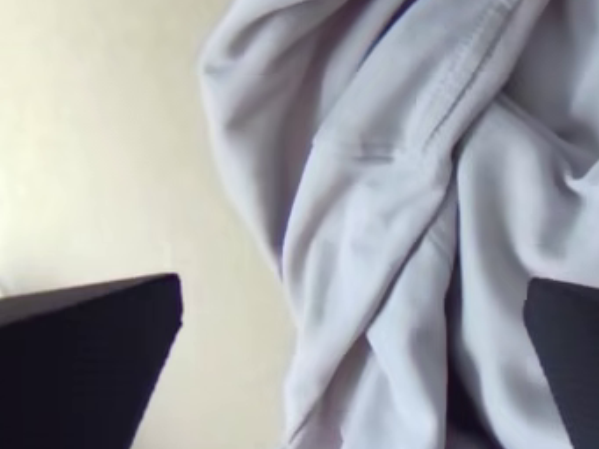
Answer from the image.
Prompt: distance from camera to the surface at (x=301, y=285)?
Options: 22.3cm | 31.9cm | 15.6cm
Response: 22.3cm

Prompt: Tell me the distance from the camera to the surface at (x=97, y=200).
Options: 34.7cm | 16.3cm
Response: 34.7cm

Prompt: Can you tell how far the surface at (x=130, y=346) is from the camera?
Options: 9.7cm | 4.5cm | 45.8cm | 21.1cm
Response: 9.7cm

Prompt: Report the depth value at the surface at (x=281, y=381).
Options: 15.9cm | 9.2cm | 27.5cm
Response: 27.5cm

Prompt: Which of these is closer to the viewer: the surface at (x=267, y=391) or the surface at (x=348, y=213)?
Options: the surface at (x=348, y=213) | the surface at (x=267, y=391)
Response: the surface at (x=348, y=213)

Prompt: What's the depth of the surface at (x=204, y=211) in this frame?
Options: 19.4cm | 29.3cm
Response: 29.3cm

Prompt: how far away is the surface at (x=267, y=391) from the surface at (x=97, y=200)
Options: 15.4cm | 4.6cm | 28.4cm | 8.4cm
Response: 15.4cm

